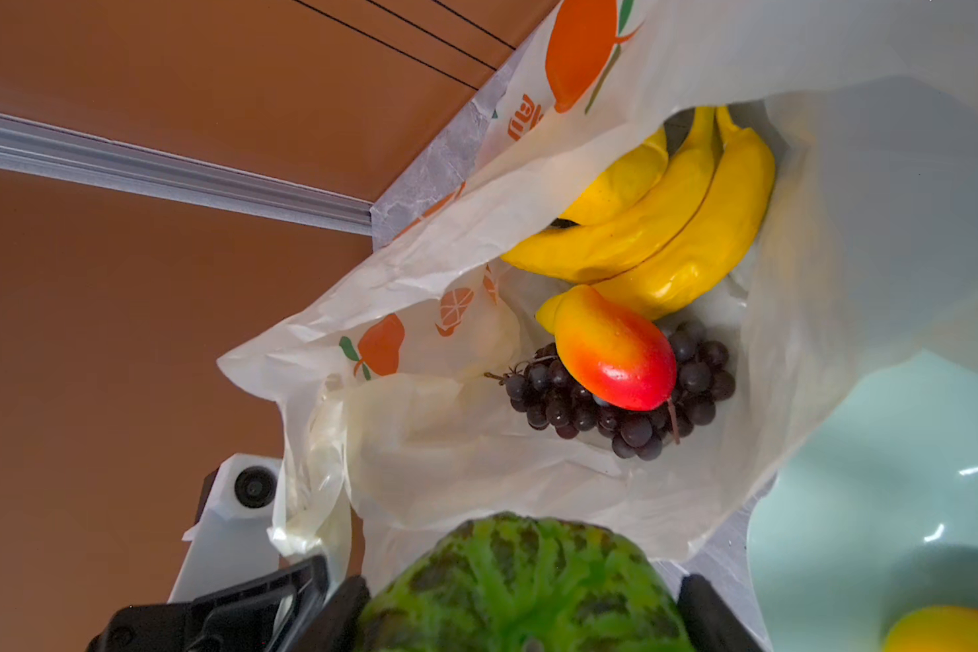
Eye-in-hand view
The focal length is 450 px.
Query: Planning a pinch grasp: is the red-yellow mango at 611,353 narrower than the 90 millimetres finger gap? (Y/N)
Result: Y
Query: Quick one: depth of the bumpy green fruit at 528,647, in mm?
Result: Somewhere near 68 millimetres.
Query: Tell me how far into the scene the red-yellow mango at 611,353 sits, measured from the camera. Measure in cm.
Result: The depth is 25.0 centimetres.
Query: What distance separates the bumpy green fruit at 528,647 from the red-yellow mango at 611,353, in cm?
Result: My estimate is 19.1 centimetres.
